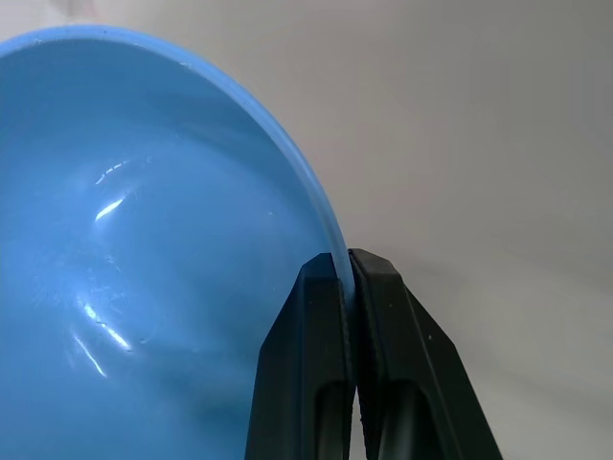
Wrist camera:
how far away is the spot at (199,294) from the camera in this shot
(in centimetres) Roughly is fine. About 13 centimetres
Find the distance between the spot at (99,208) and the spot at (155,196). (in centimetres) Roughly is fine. About 2 centimetres
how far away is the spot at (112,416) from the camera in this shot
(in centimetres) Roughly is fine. About 14 centimetres
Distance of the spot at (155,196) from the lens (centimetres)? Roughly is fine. About 13 centimetres
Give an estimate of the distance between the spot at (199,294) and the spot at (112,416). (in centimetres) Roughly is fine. About 6 centimetres
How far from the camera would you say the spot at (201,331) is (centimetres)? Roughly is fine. About 13 centimetres
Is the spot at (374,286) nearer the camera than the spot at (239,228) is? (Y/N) Y
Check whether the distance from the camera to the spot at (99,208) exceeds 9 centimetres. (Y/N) Y
